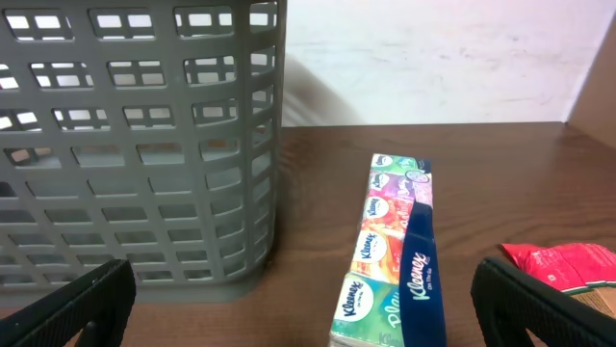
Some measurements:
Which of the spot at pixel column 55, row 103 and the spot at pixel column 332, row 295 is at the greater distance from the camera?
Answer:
spot at pixel column 332, row 295
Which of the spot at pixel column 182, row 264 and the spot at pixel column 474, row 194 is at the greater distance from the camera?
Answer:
spot at pixel column 474, row 194
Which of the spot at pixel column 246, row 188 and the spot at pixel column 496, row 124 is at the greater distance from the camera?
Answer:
spot at pixel column 496, row 124
